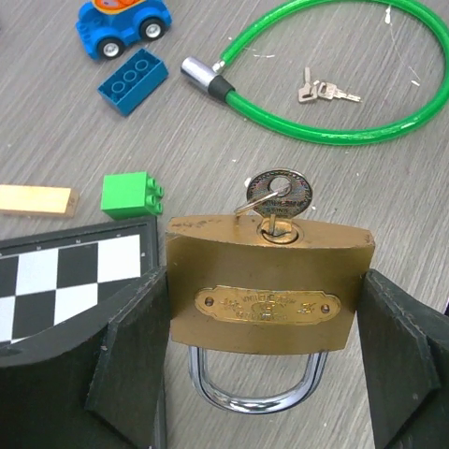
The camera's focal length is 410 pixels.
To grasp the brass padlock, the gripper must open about 7.6 cm.
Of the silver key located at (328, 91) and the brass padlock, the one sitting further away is the silver key.
